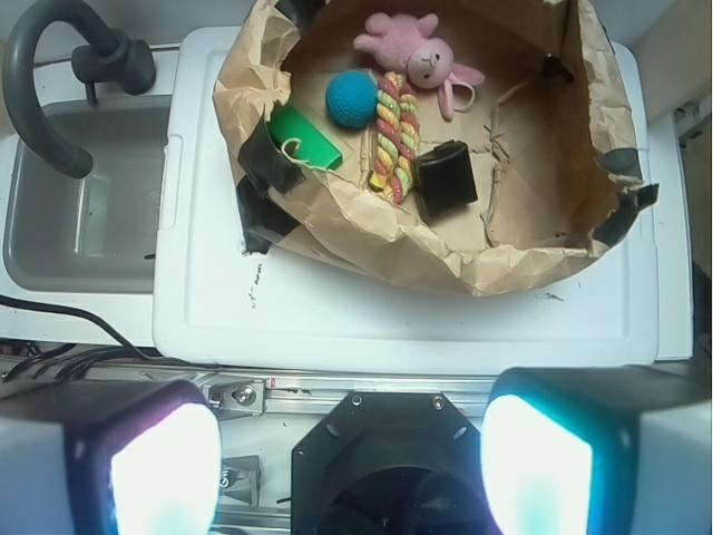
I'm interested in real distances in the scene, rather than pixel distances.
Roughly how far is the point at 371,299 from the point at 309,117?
15.8 centimetres

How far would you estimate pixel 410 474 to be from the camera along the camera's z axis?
21.1cm

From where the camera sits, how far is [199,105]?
0.314 metres

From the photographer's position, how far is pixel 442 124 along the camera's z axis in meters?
0.302

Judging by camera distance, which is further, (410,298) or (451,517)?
(410,298)

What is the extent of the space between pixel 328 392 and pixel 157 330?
148 mm

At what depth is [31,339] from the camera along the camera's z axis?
0.305m

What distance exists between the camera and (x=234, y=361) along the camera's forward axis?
292 mm

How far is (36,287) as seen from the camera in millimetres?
315

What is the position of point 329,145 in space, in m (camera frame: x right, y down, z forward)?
(-0.007, -0.100, 0.288)

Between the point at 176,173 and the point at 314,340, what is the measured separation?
0.183 meters

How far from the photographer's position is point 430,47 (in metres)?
0.272

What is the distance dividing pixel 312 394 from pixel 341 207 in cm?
16.7

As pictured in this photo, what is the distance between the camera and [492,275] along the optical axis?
7.19 inches

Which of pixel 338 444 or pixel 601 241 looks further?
pixel 338 444

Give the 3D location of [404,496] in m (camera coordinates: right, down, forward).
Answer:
(0.039, 0.132, 0.211)

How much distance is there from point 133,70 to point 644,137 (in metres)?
0.458

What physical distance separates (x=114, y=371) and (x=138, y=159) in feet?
0.621

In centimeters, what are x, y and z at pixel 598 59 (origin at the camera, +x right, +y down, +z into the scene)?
(15.0, -12.3, 19.6)

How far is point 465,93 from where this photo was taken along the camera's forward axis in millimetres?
300

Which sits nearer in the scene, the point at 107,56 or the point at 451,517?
the point at 451,517
